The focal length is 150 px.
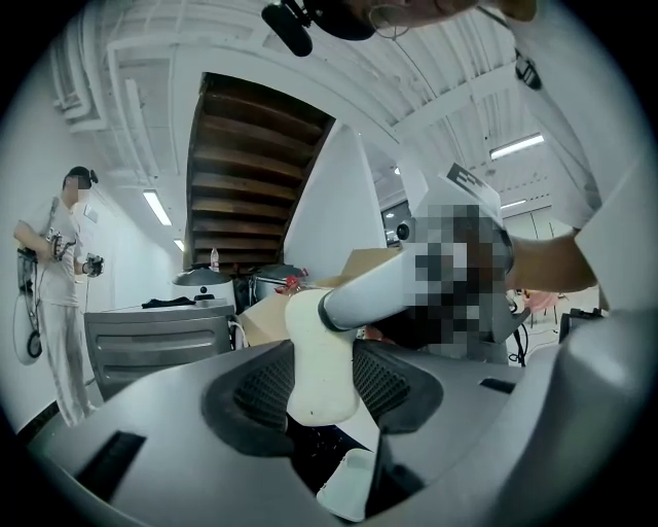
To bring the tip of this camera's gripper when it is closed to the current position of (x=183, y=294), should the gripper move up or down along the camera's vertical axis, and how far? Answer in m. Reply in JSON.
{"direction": "down", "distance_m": 0.176}

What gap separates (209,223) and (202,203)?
0.948ft

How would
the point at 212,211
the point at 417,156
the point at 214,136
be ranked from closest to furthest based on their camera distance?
the point at 214,136, the point at 212,211, the point at 417,156

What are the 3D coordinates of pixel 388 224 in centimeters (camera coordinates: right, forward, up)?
(227.4, 548.5, 144.3)

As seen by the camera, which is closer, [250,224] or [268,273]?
[268,273]

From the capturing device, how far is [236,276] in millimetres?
2067

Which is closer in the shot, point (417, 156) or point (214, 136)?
point (214, 136)

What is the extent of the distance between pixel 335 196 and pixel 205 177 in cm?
135.6

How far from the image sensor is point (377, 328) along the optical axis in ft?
0.396

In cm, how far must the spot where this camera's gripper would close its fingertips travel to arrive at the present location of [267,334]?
44.0

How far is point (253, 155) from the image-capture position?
131.1 cm

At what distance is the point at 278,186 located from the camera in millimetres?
1679

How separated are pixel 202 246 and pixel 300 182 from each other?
1483mm

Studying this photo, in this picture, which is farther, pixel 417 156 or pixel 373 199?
pixel 417 156

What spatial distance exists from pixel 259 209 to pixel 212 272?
983mm

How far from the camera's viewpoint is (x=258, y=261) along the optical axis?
2.275m

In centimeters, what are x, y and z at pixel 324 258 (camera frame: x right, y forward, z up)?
(-3.1, 168.1, 5.0)

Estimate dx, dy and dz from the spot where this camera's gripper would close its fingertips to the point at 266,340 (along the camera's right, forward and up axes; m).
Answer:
(-0.191, 0.317, -0.180)

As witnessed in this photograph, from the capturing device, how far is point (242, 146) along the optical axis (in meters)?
1.187

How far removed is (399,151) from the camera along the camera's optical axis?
62.47 inches

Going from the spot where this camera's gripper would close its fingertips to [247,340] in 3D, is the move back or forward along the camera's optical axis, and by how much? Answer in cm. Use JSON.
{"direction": "forward", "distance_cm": 35.0}

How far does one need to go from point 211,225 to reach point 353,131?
6.197 feet

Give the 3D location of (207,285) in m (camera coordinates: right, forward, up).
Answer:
(-0.922, 1.014, -0.171)

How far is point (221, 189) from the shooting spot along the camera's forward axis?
133.9 cm

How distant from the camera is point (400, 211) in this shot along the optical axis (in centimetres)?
524.4

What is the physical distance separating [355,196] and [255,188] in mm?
1077

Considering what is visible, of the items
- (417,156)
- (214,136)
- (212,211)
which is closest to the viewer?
(214,136)
